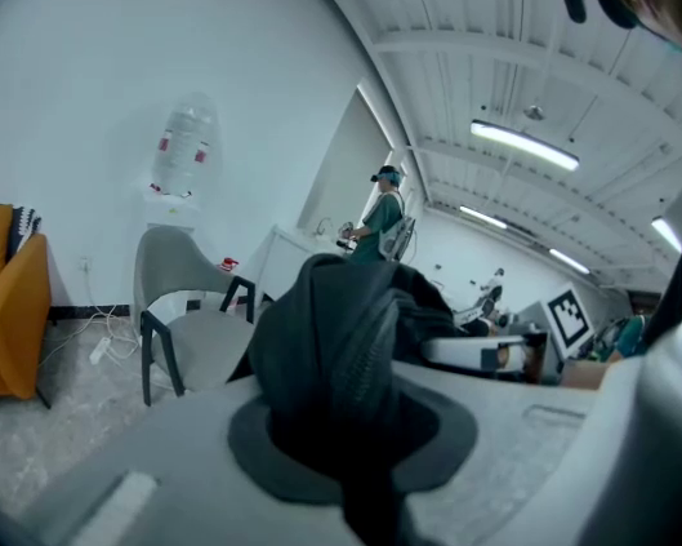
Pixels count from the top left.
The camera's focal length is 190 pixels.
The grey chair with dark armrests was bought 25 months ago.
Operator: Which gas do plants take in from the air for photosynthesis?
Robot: carbon dioxide
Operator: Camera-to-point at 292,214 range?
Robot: About 1.71 metres.
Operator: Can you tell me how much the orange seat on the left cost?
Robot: No, I can't tell its price from what I see.
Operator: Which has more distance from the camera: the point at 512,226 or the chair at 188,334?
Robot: The point at 512,226.
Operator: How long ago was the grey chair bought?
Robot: 25 months ago
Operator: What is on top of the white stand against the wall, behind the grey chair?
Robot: a large clear bottle
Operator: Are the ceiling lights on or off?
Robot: The ceiling lights are on.
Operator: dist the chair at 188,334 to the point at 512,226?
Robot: About 5.75 metres.
